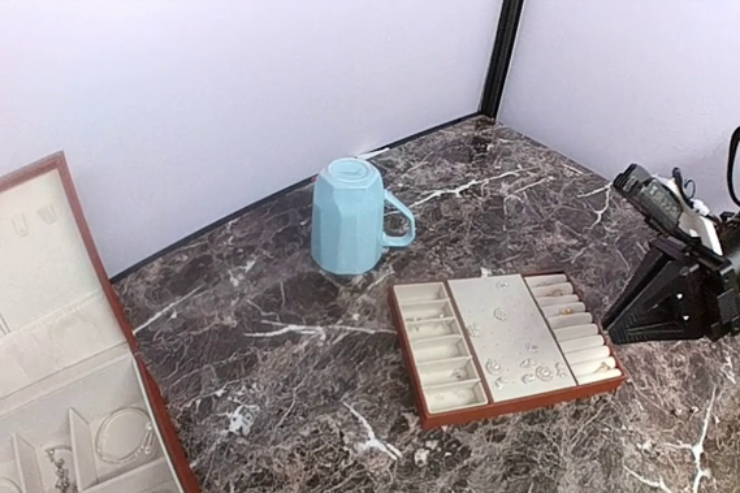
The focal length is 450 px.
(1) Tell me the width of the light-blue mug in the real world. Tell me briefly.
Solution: I'd say 0.106 m.
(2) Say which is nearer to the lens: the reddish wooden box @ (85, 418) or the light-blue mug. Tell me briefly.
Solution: The closer one is the reddish wooden box.
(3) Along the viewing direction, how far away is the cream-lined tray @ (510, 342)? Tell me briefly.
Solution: Approximately 0.422 m.
